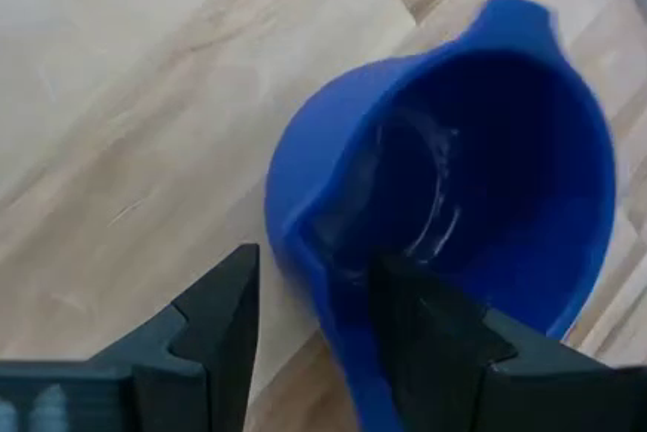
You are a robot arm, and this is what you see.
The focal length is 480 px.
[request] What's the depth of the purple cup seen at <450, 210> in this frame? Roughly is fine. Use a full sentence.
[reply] From the look of it, the purple cup seen at <450, 210> is 140 mm from the camera.
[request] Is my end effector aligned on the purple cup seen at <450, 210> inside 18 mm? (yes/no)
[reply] No.
